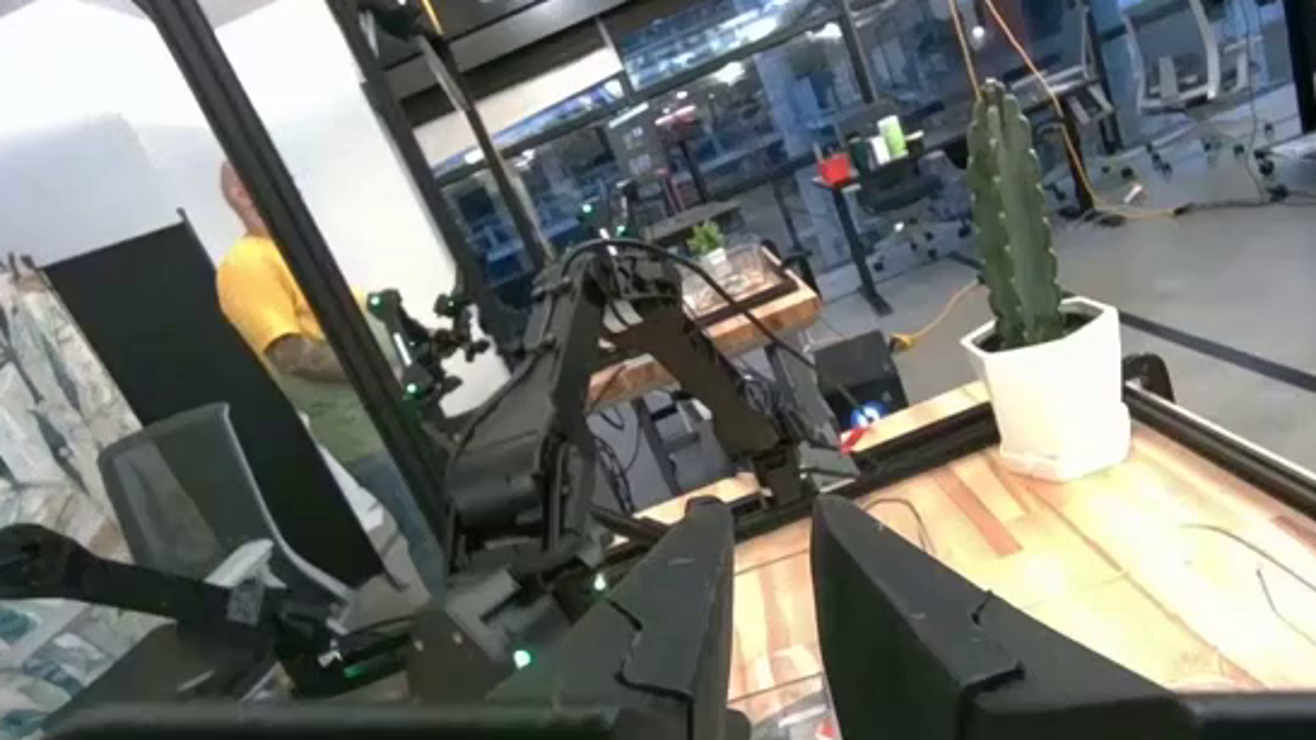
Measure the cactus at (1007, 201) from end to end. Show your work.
Actual size ≈ 23.5 cm
Edges: (988, 85), (1032, 342)
Size in pixels = sqrt((1032 - 988)^2 + (342 - 85)^2) = 261 px
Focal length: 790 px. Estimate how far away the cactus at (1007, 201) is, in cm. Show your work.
Depth = focal length * actual size / size in pixels = 790 * 23.5 / 261 = 71.1 cm
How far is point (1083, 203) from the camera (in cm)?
445.7
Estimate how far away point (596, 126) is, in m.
4.838
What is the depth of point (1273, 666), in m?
0.484
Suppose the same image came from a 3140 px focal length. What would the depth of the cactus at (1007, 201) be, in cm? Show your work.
Depth = focal length * actual size / size in pixels = 3140 * 23.5 / 261 = 282.7 cm
